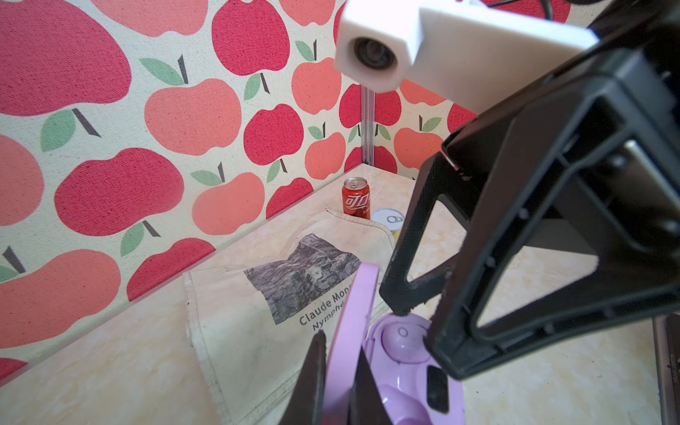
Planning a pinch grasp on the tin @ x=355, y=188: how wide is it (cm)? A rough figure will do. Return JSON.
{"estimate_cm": 6}
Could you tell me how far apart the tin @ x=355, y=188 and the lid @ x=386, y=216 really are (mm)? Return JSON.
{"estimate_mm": 90}
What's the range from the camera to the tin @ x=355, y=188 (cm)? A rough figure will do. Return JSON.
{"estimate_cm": 53}
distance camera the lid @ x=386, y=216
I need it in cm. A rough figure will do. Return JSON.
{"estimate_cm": 53}
